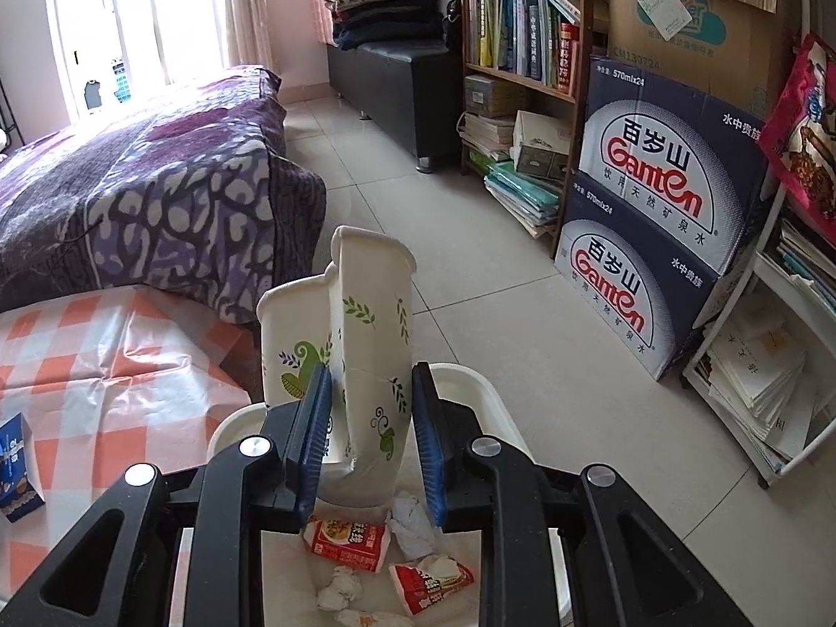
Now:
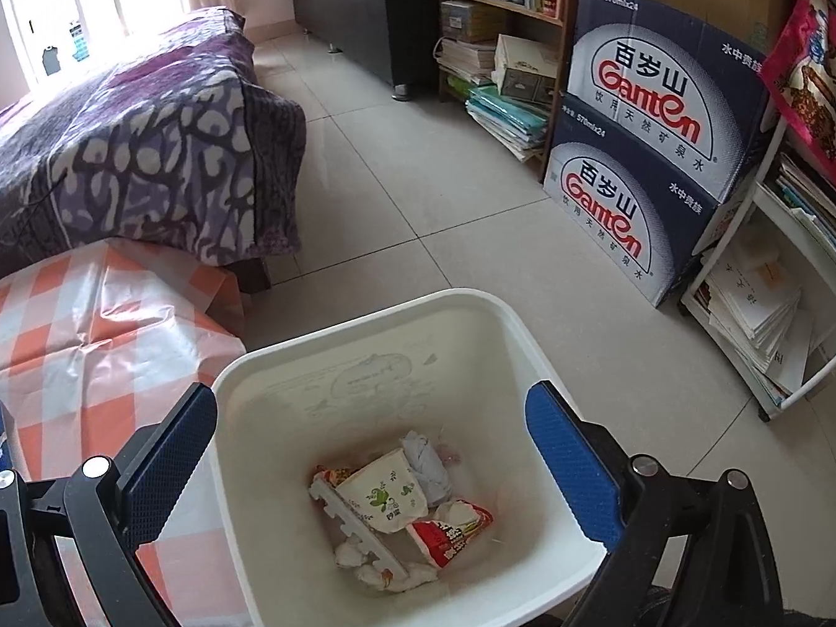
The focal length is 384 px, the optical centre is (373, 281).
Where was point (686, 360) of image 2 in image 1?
[685, 432]
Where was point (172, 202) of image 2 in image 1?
[197, 261]
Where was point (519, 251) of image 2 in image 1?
[525, 326]
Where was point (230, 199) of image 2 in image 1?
[250, 263]
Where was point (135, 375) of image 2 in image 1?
[150, 411]
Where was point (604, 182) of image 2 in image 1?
[610, 258]
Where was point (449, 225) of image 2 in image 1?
[460, 299]
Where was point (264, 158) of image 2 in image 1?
[285, 228]
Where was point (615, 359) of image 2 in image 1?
[611, 431]
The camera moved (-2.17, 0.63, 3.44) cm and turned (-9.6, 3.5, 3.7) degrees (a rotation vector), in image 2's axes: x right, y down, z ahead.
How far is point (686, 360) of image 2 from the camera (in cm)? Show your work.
Match in image 1: (685, 432)
Lens distortion: too large to triangulate
Estimated depth ≈ 47.4 cm
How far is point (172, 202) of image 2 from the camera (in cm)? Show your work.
Match in image 1: (197, 261)
Lens distortion: too large to triangulate
Estimated depth ≈ 39.7 cm
